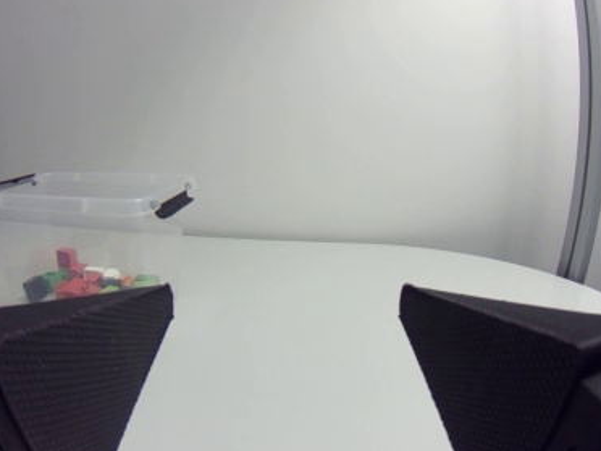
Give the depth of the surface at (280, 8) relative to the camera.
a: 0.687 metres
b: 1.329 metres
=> a
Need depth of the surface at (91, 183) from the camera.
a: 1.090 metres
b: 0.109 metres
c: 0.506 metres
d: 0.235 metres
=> c
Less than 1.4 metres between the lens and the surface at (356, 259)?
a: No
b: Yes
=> b
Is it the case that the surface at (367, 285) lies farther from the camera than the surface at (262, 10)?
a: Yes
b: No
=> b
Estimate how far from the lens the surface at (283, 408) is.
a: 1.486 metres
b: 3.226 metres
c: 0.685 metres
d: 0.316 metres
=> d
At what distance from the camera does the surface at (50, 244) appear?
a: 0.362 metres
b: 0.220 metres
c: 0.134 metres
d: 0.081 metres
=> a
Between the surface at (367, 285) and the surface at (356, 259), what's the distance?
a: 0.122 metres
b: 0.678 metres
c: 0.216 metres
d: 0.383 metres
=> a
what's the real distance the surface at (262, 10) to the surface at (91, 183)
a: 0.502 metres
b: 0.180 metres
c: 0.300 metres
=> a
